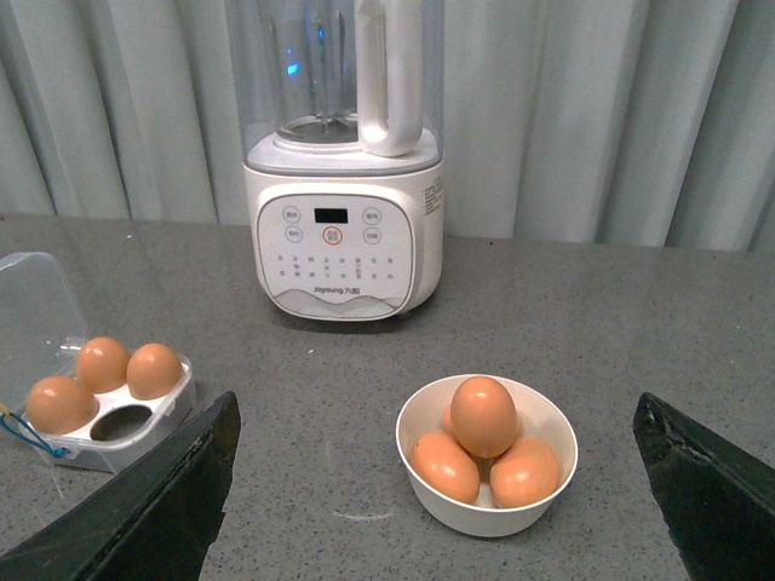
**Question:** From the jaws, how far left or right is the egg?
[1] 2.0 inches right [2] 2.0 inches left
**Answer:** 1

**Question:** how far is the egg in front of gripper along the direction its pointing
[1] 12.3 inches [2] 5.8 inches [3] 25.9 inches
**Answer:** 2

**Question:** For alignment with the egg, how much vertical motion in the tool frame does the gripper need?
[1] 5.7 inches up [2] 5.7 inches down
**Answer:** 2

